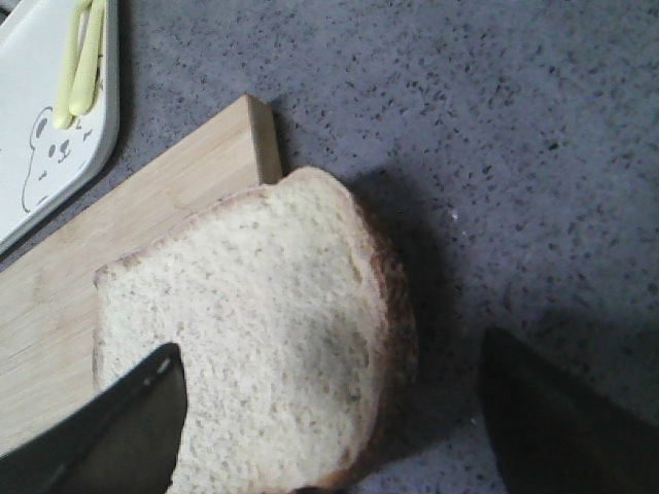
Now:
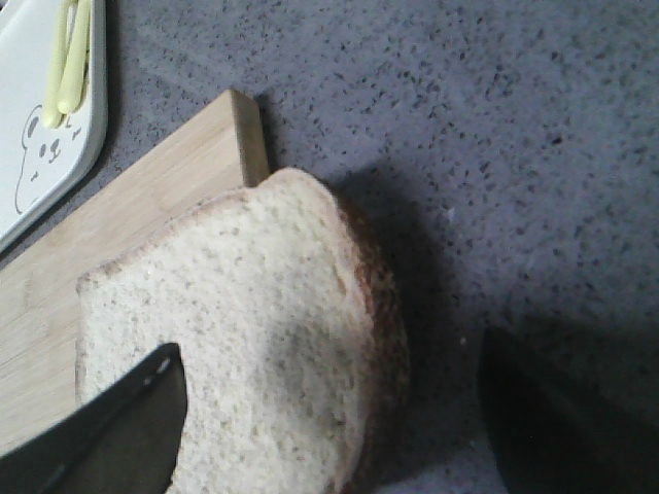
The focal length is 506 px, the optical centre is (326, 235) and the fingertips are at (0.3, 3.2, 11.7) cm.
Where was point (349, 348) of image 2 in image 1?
[364, 330]
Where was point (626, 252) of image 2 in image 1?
[614, 246]
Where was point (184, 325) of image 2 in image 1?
[204, 313]
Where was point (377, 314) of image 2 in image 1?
[390, 299]
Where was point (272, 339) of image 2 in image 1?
[290, 323]
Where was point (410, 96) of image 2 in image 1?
[418, 104]
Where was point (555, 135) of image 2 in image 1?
[552, 141]
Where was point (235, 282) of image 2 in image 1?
[254, 272]
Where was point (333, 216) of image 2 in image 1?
[349, 211]
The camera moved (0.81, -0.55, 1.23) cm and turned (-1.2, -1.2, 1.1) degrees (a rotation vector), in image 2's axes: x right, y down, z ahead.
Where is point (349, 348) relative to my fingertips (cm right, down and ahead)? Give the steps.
Same point in image 1: (364, 330)
Lens distortion: small
With the camera's turn undone = (364, 330) rotated by (1.2, 1.2, -1.1) degrees = (376, 318)
Parallax in y = 318 - 348 = -30 px
Pixels from centre = 318 - 235 = 83 px
Depth = (focal length * move down - pixels from centre * move ahead) / parallax = (506 * (-0.55) - 83 * 1.23) / (-30) = (-278.3 - 102.09) / (-30) = -380.39 / (-30) = 12.7 cm
Right of the camera = (x - centre x) * depth / focal length = (349 - 326) * 12.7 / 506 = 0.6 cm
Down from the camera = (y - centre y) * depth / focal length = (348 - 235) * 12.7 / 506 = 2.8 cm
Offset = (right, down, depth) - fingertips = (0.6, 2.8, 12.7) - (0.3, 3.2, 11.7) = (0.3, -0.4, 1.0) cm
Between the fingers? maybe
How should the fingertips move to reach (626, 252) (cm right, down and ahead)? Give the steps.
Same point in image 1: (614, 246)
Lens distortion: small
With the camera's turn undone = (614, 246) rotated by (1.2, 1.2, -1.1) degrees = (628, 230)
Parallax in y = 230 - 252 = -22 px
Pixels from centre = 230 - 235 = -5 px
Depth = (focal length * move down - pixels from centre * move ahead) / parallax = (506 * (-0.55) - (-5) * 1.23) / (-22) = (-278.3 - (-6.15)) / (-22) = -272.15 / (-22) = 12.4 cm
Right of the camera = (x - centre x) * depth / focal length = (626 - 326) * 12.4 / 506 = 7.4 cm
Down from the camera = (y - centre y) * depth / focal length = (252 - 235) * 12.4 / 506 = 0.4 cm
Offset = (right, down, depth) - fingertips = (7.4, 0.4, 12.4) - (0.3, 3.2, 11.7) = (7.1, -2.8, 0.7) cm
Between the fingers? no
